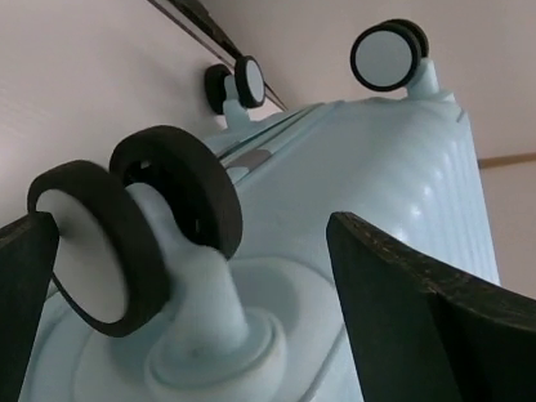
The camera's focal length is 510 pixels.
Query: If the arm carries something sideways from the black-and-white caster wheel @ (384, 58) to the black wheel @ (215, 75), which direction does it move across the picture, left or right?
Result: left
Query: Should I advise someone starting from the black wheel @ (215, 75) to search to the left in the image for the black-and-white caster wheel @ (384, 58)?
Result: no
